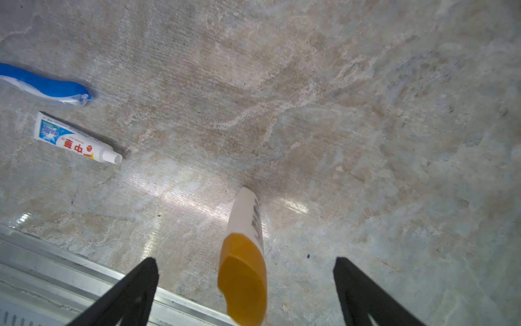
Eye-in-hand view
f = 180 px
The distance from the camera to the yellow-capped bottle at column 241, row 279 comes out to 93 millimeters.
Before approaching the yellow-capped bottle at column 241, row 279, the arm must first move 4 millimeters to the left and 3 millimeters down.
